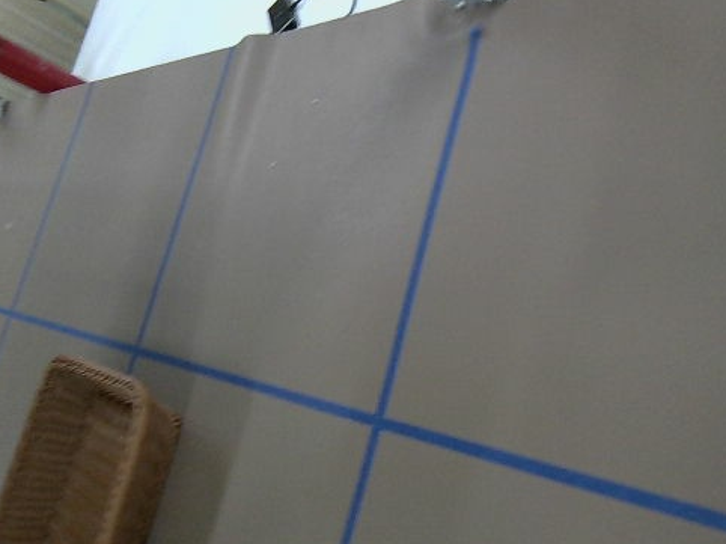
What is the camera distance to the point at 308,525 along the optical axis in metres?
0.592

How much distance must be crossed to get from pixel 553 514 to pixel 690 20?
358 mm

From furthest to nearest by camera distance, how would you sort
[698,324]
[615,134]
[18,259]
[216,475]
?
1. [18,259]
2. [216,475]
3. [615,134]
4. [698,324]

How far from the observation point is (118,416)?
0.815 meters

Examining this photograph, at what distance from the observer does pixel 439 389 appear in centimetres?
54.5

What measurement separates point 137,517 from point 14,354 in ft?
1.626

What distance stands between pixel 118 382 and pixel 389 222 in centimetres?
33.9

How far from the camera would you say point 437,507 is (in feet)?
1.690

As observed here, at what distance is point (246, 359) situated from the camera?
0.707 meters

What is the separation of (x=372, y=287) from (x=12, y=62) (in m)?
1.048

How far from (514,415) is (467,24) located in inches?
14.07

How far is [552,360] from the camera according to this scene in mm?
488

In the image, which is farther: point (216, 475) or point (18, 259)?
point (18, 259)

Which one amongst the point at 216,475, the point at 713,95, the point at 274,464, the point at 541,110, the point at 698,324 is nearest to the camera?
the point at 698,324

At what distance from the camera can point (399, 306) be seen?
0.594m

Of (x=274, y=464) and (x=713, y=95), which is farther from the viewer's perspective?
(x=274, y=464)

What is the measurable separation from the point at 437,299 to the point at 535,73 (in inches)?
7.96

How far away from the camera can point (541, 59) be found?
0.569 meters

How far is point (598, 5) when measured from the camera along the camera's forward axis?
0.547m

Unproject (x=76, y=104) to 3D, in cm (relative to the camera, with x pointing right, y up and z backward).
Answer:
(-49.3, 28.8, -120.6)

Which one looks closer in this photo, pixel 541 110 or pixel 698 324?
pixel 698 324

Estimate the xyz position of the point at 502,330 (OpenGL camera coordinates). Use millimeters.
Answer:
(105, -44, -522)

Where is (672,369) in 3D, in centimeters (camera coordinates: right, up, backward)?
(19.5, -6.2, -43.3)
